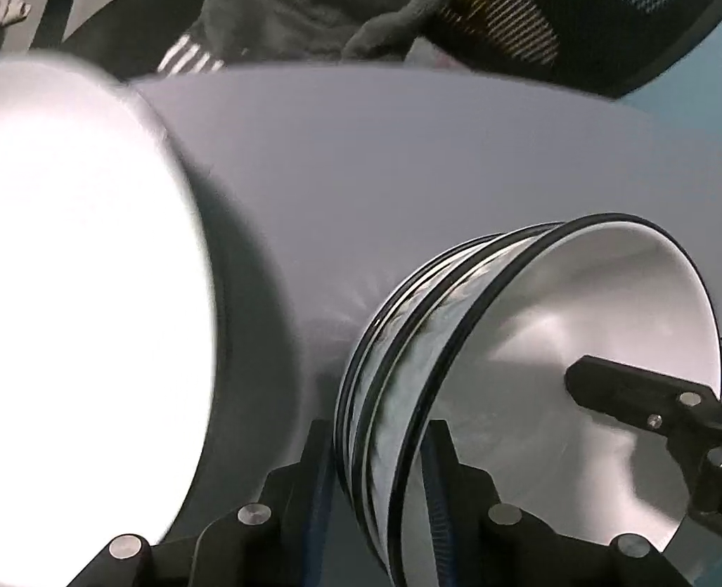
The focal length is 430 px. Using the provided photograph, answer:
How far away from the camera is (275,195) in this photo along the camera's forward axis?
150mm

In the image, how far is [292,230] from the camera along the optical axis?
152 mm

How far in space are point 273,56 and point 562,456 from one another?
36.9 centimetres

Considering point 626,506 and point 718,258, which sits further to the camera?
point 718,258

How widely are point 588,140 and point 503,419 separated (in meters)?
0.145

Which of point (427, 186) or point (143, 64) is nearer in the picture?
point (427, 186)

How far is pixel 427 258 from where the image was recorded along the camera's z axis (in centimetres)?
16.6

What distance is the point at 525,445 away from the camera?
0.500 feet

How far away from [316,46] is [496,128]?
24.0 cm

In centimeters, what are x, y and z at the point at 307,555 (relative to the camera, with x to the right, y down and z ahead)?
(-1.0, 4.6, 6.6)

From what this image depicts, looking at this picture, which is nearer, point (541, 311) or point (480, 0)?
point (541, 311)

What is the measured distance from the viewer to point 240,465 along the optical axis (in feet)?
0.490

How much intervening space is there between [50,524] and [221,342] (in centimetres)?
10.0

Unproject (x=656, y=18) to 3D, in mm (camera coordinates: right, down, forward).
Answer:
(180, -176, 179)

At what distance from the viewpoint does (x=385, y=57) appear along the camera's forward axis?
1.091 feet

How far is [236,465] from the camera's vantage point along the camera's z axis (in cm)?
14.9

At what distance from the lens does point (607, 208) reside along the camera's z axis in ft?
0.623

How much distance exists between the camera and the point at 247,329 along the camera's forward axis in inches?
5.88

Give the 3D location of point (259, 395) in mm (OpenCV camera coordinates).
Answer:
(-37, 37, 151)

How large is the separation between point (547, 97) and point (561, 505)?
185mm

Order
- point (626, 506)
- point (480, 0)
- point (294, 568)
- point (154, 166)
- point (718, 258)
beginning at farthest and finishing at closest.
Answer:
point (480, 0) → point (718, 258) → point (626, 506) → point (154, 166) → point (294, 568)

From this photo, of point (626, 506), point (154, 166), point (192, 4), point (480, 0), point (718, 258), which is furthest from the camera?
point (192, 4)

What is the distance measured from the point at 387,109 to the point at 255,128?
0.052 metres
